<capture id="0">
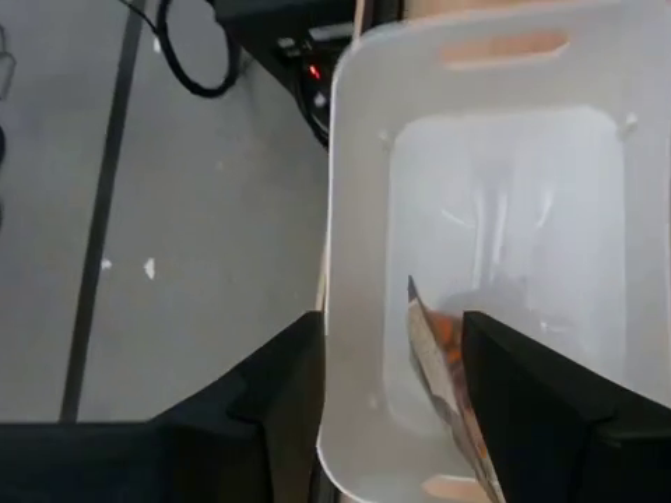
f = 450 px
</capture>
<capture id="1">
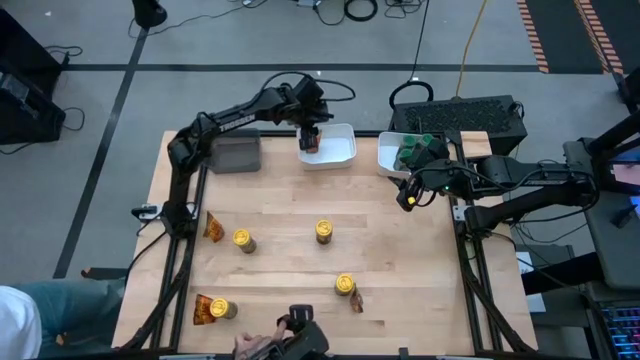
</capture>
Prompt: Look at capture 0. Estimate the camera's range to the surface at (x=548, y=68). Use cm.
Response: 20.6

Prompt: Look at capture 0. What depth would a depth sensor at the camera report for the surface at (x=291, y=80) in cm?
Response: 83.7

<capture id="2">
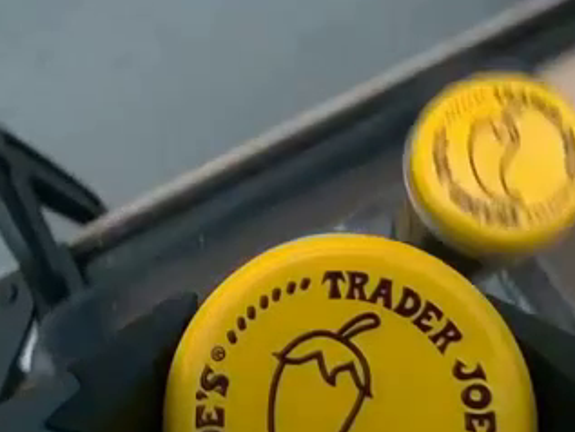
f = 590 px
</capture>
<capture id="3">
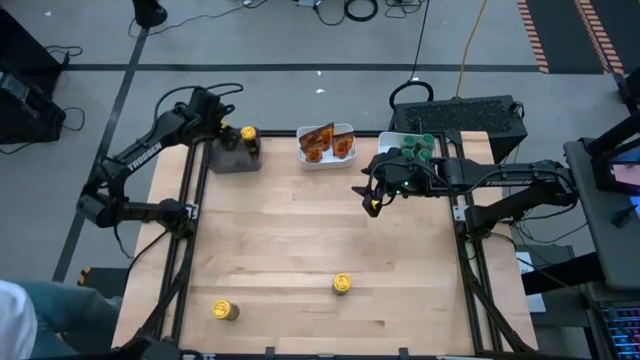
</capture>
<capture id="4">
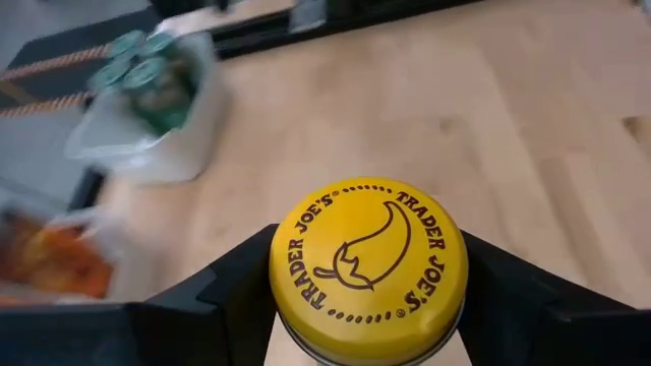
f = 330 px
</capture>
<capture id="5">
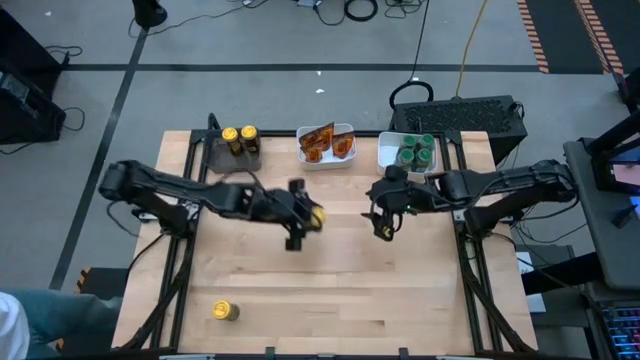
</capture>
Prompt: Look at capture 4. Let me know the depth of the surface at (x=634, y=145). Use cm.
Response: 30.8

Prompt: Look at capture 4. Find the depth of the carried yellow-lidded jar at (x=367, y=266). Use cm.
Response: 7.5

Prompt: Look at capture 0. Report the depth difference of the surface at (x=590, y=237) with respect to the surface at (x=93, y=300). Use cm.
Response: -121.8

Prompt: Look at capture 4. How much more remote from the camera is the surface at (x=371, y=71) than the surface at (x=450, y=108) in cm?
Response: 6.5

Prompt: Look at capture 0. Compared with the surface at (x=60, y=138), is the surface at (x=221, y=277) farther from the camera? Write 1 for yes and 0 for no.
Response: 0

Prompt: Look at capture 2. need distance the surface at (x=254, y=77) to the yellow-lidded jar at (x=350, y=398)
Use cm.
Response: 117.8

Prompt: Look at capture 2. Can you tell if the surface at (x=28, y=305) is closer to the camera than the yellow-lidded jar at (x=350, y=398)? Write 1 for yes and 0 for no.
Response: 0

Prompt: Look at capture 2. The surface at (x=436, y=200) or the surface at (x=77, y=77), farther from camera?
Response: surface at (x=77, y=77)

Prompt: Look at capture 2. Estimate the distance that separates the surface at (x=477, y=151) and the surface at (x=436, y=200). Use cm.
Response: 1.7

